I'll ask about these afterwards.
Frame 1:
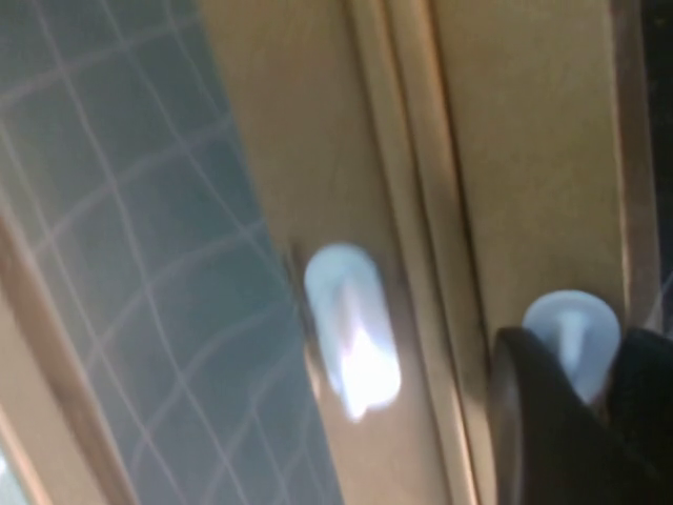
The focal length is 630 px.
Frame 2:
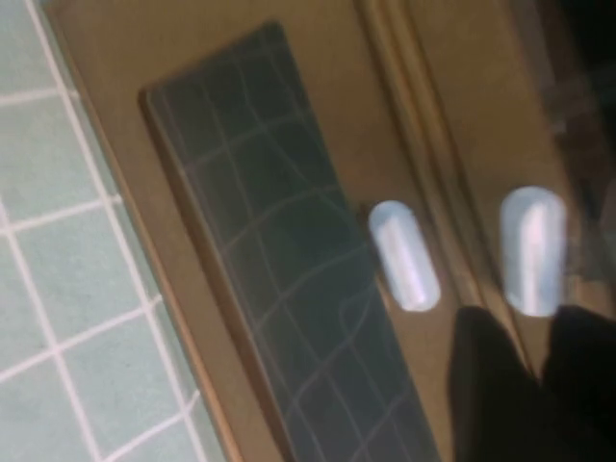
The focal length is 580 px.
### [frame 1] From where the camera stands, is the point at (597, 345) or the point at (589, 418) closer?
the point at (589, 418)

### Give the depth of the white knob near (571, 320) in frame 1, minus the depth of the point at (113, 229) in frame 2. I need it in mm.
-143 mm

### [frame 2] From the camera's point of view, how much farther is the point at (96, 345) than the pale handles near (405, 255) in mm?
43 mm

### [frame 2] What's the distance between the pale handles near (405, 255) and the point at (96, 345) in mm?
129 mm

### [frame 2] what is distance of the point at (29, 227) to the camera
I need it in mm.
223 mm

